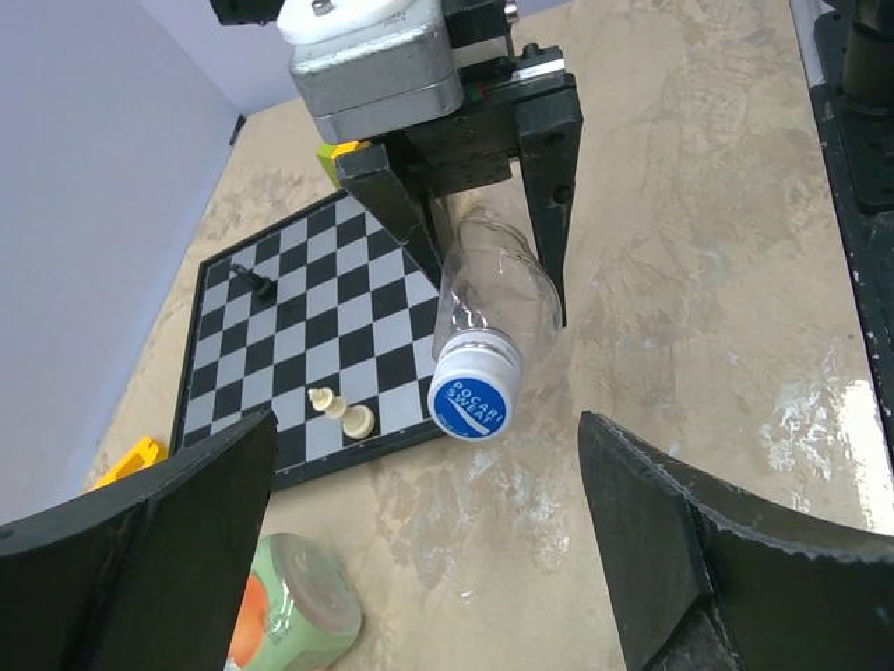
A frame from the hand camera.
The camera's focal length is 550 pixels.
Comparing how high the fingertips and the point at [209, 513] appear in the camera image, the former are higher.
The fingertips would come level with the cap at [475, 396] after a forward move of 2.5 centimetres.
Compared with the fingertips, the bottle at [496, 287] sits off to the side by 2.5 centimetres right.
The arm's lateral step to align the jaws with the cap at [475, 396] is 1.5 centimetres right.
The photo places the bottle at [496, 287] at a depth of 21.3 centimetres.
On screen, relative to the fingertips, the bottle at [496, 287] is higher.
